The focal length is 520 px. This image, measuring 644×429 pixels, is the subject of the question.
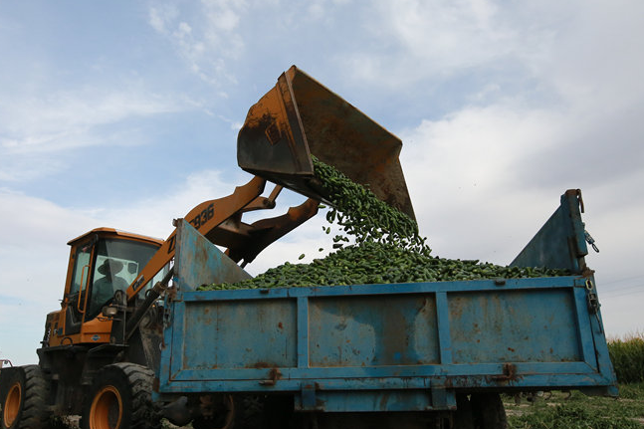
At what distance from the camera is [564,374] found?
12.0 ft

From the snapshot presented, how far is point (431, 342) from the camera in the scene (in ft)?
12.6

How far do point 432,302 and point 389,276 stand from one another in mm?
459

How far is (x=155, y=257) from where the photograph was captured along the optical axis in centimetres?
663

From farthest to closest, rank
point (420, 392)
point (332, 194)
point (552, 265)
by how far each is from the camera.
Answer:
point (332, 194) > point (552, 265) > point (420, 392)

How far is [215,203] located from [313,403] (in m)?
3.20

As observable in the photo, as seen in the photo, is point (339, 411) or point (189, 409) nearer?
point (339, 411)

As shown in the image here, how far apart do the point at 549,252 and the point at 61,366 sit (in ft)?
22.0

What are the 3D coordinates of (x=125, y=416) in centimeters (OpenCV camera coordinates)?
(-207, 213, 544)

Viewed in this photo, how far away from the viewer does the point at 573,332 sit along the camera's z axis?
3738mm

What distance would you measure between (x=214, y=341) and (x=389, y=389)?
1.43m

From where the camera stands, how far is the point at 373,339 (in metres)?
3.91

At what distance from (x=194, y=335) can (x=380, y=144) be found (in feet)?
12.4

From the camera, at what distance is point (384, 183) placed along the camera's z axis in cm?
692

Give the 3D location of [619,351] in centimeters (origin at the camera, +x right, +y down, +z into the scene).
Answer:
(981, 453, 1708)

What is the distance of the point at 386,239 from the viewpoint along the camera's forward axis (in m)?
5.96

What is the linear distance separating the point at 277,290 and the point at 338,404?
0.99 m

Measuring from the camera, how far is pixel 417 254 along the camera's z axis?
5.47 metres

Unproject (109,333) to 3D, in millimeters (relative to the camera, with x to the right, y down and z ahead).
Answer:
(-2901, 1635, 7068)

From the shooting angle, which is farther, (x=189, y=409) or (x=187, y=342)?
(x=189, y=409)

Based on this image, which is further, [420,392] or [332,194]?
[332,194]

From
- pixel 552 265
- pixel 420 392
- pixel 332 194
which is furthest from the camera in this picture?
pixel 332 194

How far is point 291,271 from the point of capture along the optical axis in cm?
489
